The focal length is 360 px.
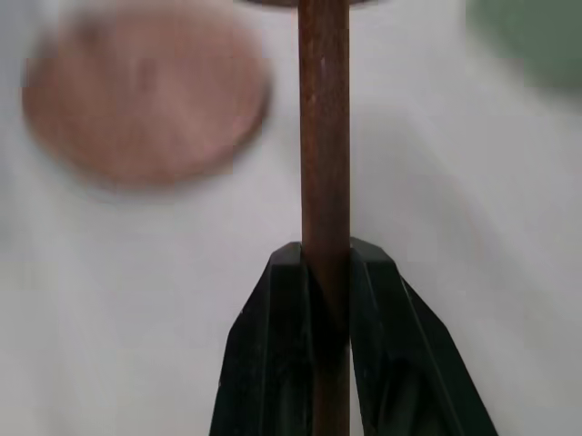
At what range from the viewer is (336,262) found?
83mm

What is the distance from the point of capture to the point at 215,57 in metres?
0.21

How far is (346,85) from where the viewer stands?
8.6cm

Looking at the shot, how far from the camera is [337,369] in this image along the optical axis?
0.276 ft

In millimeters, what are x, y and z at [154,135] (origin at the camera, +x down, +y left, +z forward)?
(-44, 71, 193)

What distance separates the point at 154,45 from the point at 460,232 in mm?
210

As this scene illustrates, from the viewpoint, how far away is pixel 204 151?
0.19 meters

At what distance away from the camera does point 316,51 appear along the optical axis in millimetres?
82

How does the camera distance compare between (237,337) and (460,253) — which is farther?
(460,253)

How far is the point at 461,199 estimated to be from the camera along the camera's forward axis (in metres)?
0.21

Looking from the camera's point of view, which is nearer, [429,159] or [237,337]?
[237,337]

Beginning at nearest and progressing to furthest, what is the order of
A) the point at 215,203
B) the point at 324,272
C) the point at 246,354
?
the point at 246,354
the point at 324,272
the point at 215,203

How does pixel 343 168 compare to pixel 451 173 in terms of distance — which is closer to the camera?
pixel 343 168

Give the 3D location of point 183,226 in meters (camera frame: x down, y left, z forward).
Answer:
(0.005, 0.054, 0.189)

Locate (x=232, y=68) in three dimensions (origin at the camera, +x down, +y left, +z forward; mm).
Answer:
(-89, 32, 212)

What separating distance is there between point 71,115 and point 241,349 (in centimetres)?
18.7

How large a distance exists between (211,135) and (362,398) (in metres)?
0.16

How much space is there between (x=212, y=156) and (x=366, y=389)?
150mm

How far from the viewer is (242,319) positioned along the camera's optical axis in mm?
69

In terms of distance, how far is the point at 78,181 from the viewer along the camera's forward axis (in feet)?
0.63

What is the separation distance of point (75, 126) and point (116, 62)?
0.152 feet

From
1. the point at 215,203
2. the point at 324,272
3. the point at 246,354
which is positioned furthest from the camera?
the point at 215,203
